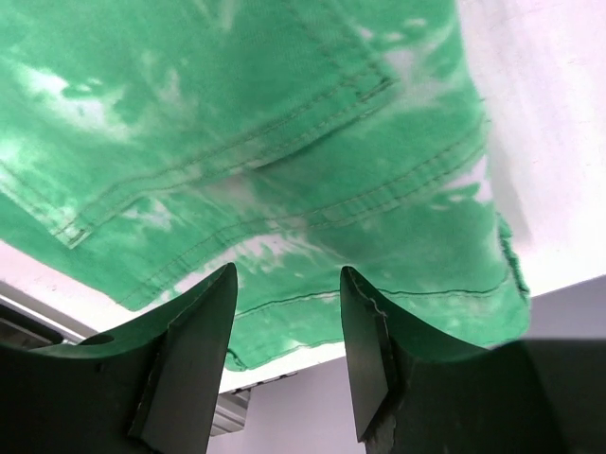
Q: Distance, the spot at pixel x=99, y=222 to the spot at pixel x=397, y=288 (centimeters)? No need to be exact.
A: about 13 cm
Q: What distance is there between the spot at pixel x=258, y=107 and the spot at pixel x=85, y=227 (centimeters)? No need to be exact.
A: about 11 cm
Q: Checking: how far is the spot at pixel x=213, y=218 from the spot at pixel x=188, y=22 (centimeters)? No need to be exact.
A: about 8 cm
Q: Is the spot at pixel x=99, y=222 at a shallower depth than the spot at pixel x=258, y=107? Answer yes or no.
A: no
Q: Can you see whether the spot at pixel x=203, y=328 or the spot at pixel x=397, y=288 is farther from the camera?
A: the spot at pixel x=397, y=288
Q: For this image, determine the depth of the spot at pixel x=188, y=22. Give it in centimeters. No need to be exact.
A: about 9 cm
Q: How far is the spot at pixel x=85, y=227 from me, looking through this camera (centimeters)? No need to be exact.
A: about 17 cm
